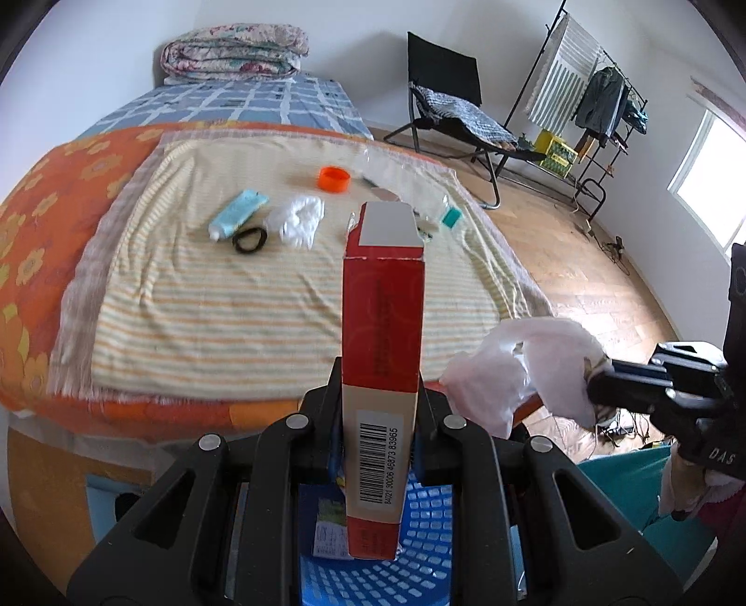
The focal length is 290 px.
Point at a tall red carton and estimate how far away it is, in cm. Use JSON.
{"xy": [383, 335], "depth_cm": 7.3}
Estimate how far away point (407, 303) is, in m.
0.071
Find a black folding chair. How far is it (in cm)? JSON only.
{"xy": [445, 68], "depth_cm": 129.3}
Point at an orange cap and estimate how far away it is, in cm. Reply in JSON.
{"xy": [334, 179], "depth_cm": 40.9}
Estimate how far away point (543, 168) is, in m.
1.741
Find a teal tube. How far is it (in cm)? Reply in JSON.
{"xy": [239, 212], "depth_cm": 29.7}
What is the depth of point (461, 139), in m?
1.095
